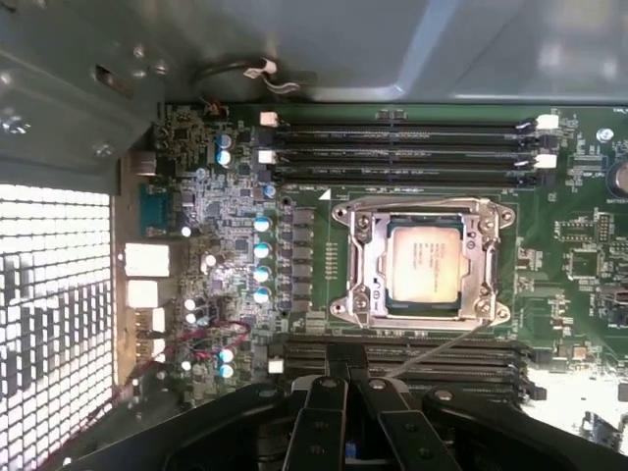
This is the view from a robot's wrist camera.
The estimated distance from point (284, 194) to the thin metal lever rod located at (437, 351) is 12.6 centimeters.
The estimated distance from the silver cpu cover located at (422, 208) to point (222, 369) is 14.7 centimeters.
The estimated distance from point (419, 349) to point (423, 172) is 10.1 centimeters.
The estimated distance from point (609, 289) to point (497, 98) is 12.6 centimeters.
